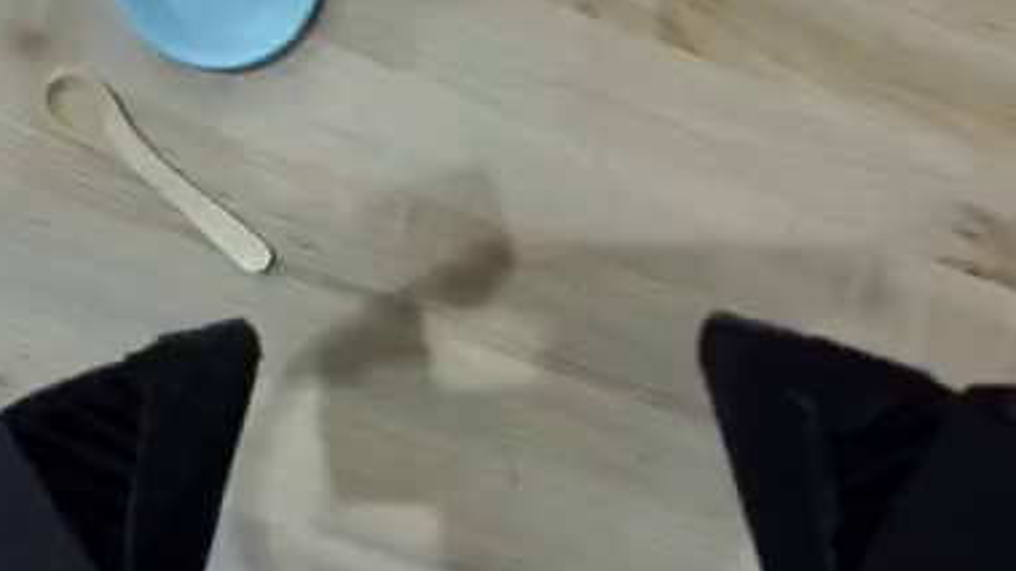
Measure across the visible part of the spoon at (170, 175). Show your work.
True size ≈ 11.3 cm
Endpoints: (47, 77), (274, 258)
Size in pixels = √((274 − 47)² + (258 − 77)²) = 290 px
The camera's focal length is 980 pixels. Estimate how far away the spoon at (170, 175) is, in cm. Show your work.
Distance = focal length × true size ÷ size in pixels = 980 × 11.3 ÷ 290 = 38.2 cm
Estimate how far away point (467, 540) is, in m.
0.386
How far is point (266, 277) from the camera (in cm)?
38.4
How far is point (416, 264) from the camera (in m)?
0.386
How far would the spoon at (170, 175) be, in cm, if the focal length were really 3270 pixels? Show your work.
Distance = focal length × true size ÷ size in pixels = 3270 × 11.3 ÷ 290 = 127.4 cm
